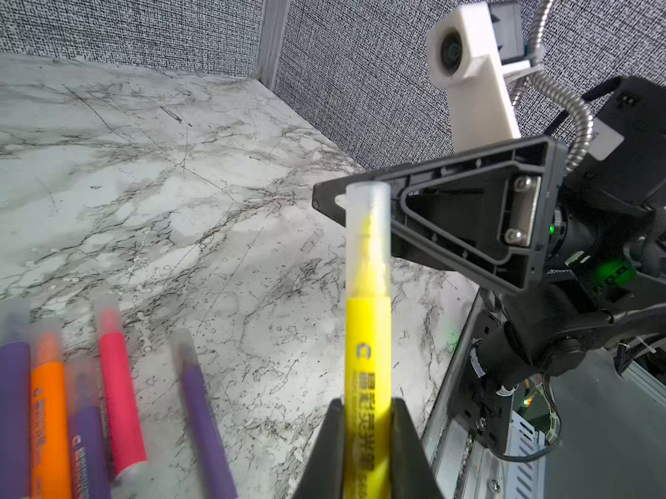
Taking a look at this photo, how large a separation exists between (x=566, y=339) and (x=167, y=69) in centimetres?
75.3

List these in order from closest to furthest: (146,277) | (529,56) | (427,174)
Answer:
(427,174), (529,56), (146,277)

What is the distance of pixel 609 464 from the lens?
1.035 ft

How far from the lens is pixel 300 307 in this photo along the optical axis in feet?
1.048

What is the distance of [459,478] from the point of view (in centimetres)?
25.2

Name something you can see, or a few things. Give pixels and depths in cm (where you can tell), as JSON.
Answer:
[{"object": "clear cap", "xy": [368, 241]}, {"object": "yellow pen", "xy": [367, 346], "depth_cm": 8.4}]

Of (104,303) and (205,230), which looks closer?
(104,303)

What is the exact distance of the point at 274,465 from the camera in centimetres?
21.7

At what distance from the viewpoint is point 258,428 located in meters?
0.230

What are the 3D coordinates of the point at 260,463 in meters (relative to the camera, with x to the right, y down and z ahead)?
(-0.053, 0.151, 0.215)

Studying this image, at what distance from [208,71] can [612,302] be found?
31.88 inches

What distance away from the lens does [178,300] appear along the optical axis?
279 millimetres

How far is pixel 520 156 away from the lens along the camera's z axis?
0.357 feet

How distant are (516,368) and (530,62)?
29.4 centimetres

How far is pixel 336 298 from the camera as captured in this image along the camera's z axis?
0.347 meters

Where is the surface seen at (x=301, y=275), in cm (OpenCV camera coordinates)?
(-3.7, 3.0, 35.4)

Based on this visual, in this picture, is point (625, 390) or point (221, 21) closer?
point (625, 390)

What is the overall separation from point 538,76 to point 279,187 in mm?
375
